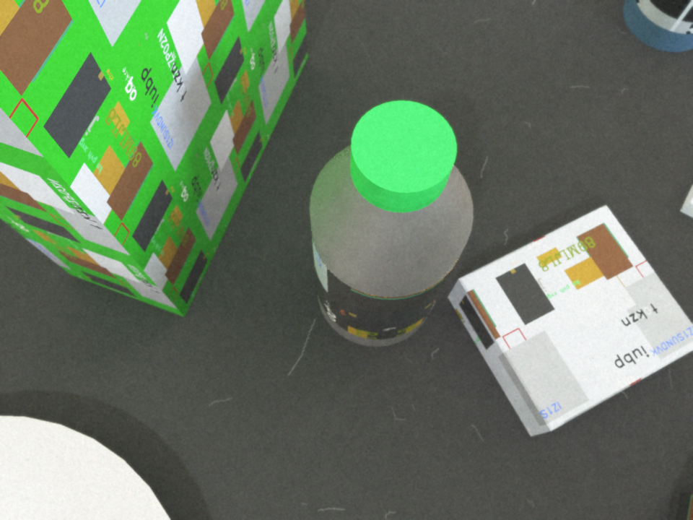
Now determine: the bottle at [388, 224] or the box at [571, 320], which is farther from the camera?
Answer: The box is further.
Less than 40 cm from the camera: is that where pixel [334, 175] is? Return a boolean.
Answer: true
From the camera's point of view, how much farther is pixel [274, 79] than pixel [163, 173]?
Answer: Something like 8.4 cm.
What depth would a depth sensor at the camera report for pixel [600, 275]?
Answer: Maybe 27.3 cm.
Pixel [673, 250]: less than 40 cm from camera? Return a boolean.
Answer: true
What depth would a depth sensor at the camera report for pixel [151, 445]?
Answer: It's about 27.3 cm away.
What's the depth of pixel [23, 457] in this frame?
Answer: Somewhere near 25.6 cm.
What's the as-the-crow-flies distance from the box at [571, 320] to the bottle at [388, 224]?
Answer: Straight line: 12.1 cm.
